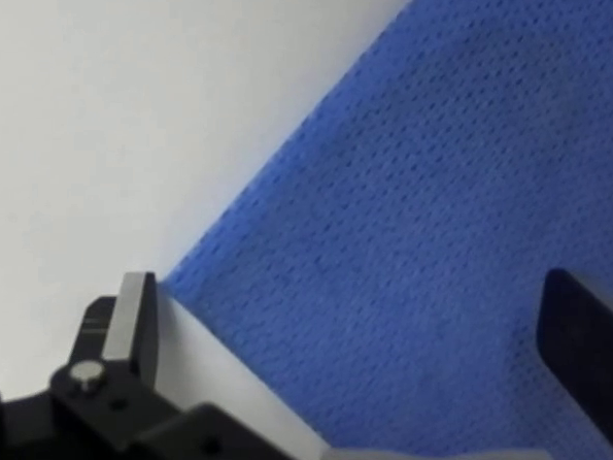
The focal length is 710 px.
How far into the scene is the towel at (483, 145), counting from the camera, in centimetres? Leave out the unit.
19.5
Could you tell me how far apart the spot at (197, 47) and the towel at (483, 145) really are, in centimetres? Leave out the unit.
8.6
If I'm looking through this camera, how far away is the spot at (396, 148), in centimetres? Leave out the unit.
18.1
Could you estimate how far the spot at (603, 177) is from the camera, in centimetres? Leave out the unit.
22.2
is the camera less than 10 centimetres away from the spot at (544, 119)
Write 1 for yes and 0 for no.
0
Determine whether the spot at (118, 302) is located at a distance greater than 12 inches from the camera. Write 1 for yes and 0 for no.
0
